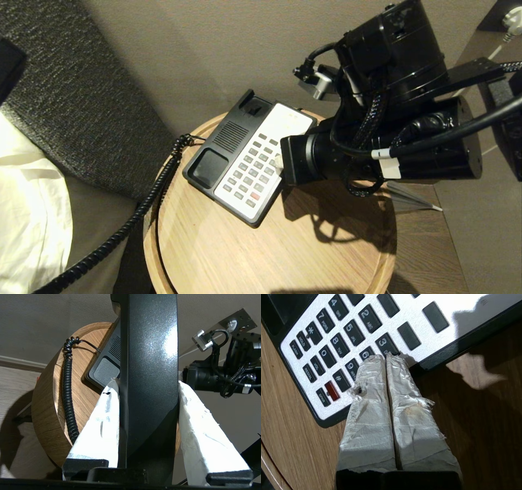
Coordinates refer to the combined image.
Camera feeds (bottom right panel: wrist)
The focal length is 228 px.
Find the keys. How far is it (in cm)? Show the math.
Location: (349, 331)
Edge pixels: (348, 323), (360, 343)
Apparent size = sqrt((360 - 348)^2 + (343 - 323)^2) = 23 px
Real size ≈ 1.5 cm
Depth = focal length * real size / apparent size = 228 * 1.5 / 23 = 14.9 cm
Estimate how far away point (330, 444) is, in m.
0.232
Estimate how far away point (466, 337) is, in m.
0.108
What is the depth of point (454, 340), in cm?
11.1
